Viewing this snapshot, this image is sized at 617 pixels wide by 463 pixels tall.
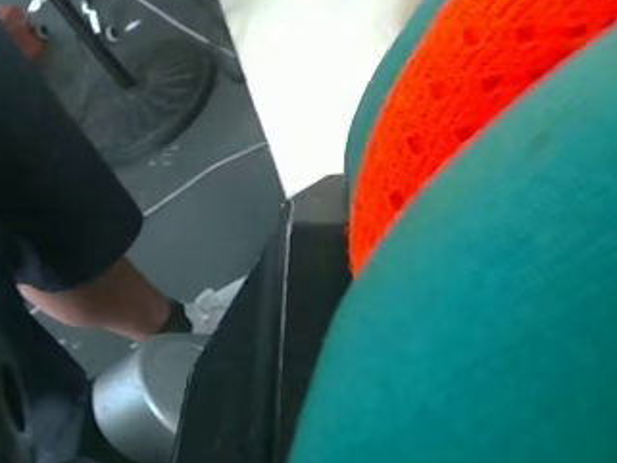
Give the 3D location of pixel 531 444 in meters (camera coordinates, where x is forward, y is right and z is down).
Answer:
(0.054, 0.015, 0.015)

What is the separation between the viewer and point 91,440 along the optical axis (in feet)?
1.506

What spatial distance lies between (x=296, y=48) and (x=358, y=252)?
36.9 centimetres

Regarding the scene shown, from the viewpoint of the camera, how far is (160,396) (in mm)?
460

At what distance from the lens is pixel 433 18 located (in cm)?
6.3

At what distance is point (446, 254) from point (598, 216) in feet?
0.035

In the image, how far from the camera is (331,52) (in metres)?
0.408

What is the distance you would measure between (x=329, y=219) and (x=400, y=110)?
1.5 cm

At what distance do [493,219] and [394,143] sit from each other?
0.045 ft

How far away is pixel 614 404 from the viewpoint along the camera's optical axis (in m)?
0.053

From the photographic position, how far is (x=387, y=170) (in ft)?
0.211

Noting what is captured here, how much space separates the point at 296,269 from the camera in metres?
0.070

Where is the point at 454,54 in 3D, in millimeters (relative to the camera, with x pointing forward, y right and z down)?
(60, 12, -14)

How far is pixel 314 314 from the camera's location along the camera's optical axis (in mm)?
68

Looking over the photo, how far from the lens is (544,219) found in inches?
2.01

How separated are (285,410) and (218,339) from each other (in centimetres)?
1.1

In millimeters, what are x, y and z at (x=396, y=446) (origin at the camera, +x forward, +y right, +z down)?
(56, 6, 15)
